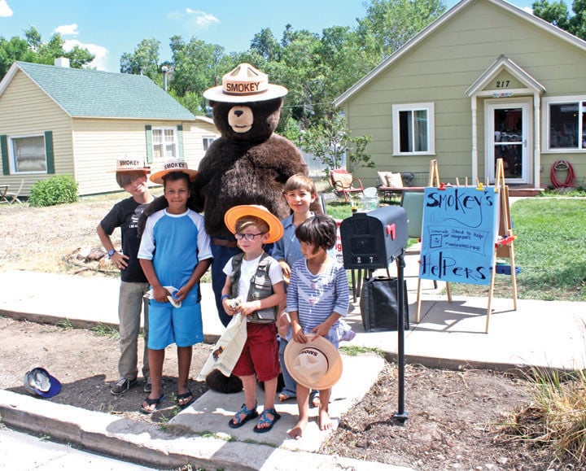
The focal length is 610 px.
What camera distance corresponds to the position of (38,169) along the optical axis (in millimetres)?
21719

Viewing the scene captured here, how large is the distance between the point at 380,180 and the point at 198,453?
42.9ft

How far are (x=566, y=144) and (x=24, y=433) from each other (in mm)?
14477

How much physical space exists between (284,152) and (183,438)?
2073 mm

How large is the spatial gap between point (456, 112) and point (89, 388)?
44.2 ft

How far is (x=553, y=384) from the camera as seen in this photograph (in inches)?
150

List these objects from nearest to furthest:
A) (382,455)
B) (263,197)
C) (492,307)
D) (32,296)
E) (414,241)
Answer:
1. (382,455)
2. (263,197)
3. (492,307)
4. (32,296)
5. (414,241)

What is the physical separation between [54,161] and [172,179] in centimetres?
1838

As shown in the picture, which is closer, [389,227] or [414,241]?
[389,227]

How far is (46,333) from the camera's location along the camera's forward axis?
625 cm

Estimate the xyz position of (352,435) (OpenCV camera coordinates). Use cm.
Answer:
(35, 118, 359)

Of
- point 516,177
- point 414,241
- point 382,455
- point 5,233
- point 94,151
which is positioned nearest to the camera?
point 382,455

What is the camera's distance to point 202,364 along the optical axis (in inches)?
198

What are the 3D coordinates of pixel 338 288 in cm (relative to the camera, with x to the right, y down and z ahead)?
(27, 31, 352)

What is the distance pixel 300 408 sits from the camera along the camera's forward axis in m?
3.63

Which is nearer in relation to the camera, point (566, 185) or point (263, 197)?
point (263, 197)

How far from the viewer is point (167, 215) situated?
4148mm

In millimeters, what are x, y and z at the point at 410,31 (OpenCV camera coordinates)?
(8352, -14507, 43062)

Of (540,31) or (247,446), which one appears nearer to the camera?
(247,446)

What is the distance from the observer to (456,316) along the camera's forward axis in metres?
5.65

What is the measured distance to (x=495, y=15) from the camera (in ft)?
50.3

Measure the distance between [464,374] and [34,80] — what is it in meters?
20.3

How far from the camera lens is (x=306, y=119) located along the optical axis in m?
44.9
